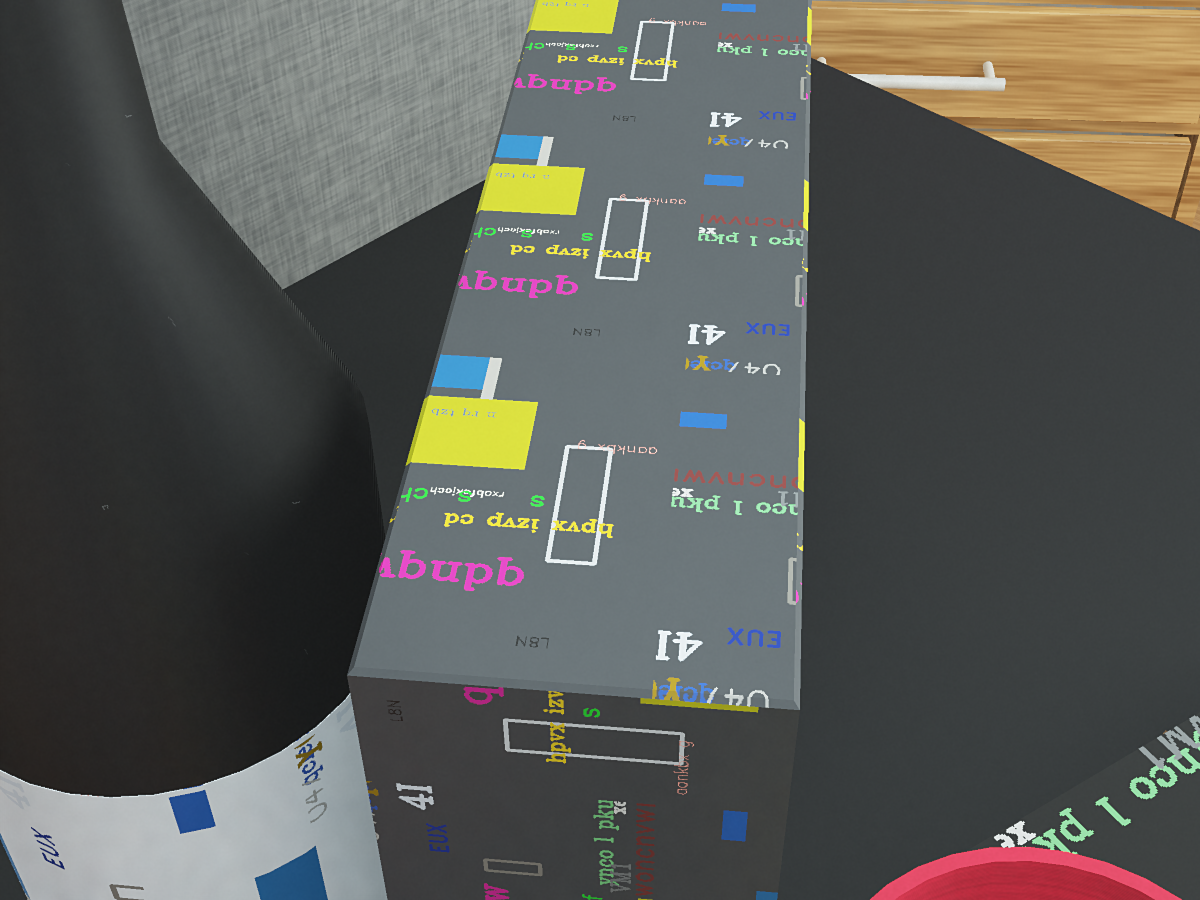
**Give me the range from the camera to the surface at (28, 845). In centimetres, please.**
26.3 centimetres

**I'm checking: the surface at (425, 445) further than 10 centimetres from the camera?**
Yes

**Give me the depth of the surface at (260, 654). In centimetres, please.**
23.5 centimetres

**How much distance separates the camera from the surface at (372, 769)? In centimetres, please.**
21.2 centimetres

